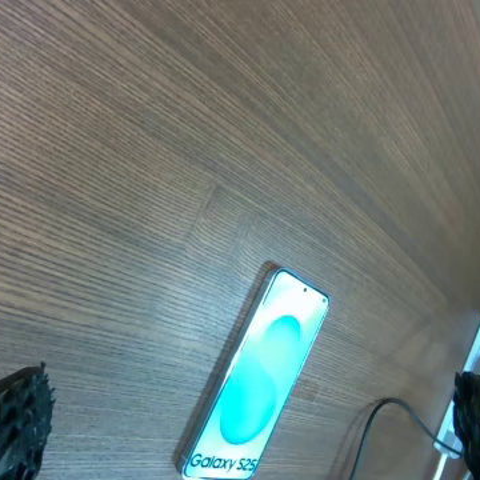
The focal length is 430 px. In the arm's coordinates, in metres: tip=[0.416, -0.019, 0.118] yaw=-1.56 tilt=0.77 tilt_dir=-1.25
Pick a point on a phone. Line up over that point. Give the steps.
Phone: at (226, 446)
Where the gripper would land: (54, 261)
Offset right in the picture: about 0.093 m
Offset up in the picture: about -0.144 m
Picture right, in the arm's axes = (cos(yaw), sin(yaw)) = (cos(-1.56), sin(-1.56)) = (0.011, -1.000)
Picture up, in the arm's axes = (-sin(yaw), cos(yaw)) = (1.000, 0.011)
Move = offset right * picture right + offset up * picture up = 0.093 * (0.011, -1.000) + (-0.144) * (1.000, 0.011) = (-0.143, -0.095) m
Goal = tip + move = (0.416, -0.019) + (-0.143, -0.095) = (0.273, -0.114) m
Distance to move = sqrt((-0.143)^2 + (-0.095)^2) = 0.172 m
Lined up to begin with (within 0.02 m)? 0.172 >= 0.02, so no
